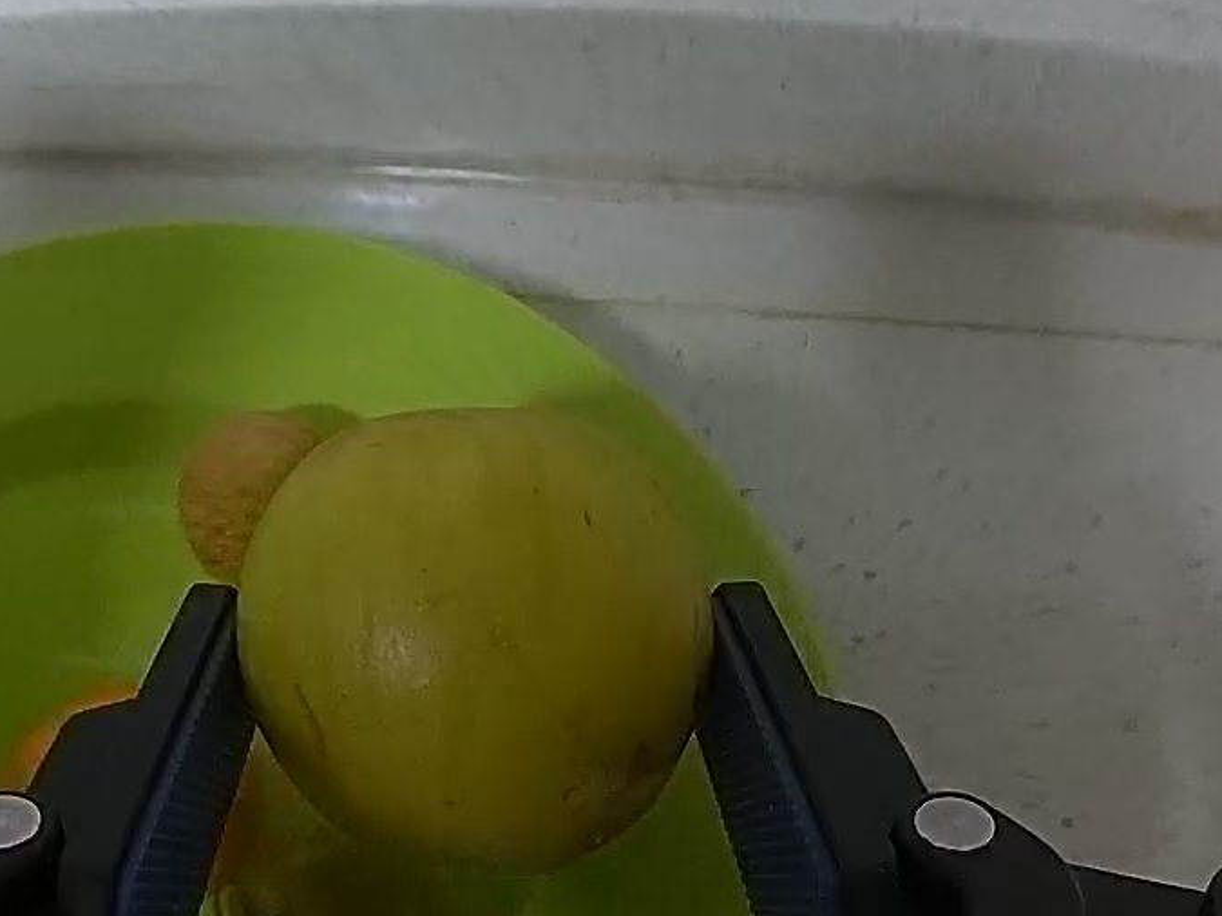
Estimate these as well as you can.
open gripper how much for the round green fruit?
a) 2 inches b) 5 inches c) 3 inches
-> a
